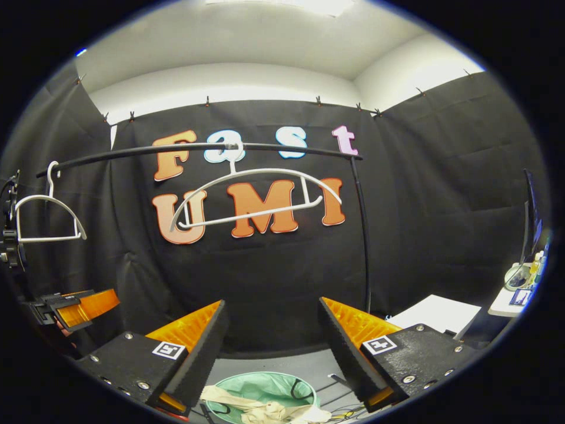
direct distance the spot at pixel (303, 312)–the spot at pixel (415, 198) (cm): 122.0
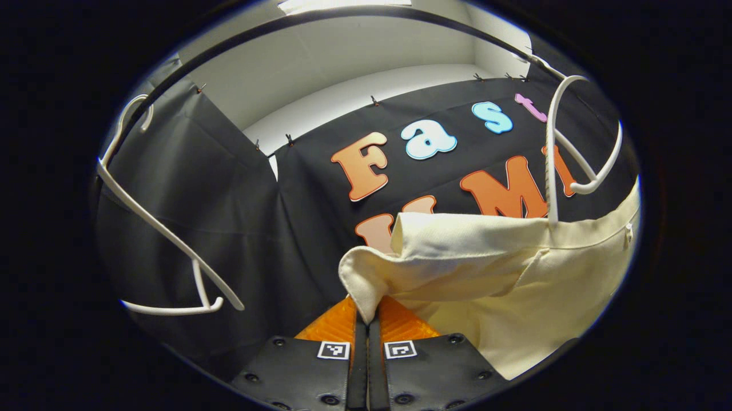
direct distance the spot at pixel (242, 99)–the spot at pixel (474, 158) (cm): 195.1
